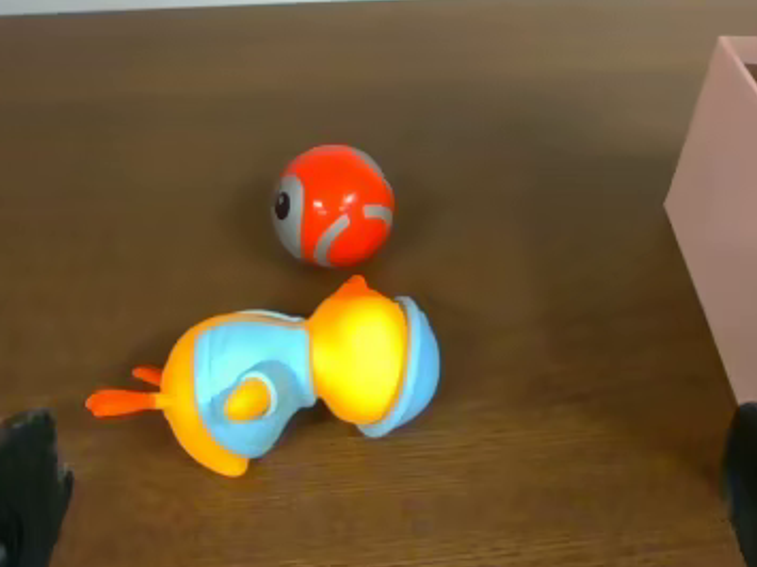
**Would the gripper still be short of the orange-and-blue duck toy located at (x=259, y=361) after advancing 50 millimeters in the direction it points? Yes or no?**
Yes.

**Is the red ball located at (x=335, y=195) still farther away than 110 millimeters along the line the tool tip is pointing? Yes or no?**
Yes.

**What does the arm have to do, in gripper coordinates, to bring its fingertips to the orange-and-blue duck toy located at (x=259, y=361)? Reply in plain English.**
Shift 49 millimeters to the left, 82 millimeters down and 118 millimeters forward.

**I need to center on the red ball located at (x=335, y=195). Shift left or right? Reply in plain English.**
I'd say left.

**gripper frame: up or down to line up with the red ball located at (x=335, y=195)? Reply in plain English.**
To aim directly at the red ball located at (x=335, y=195), the end effector must shift, in its own frame, down.

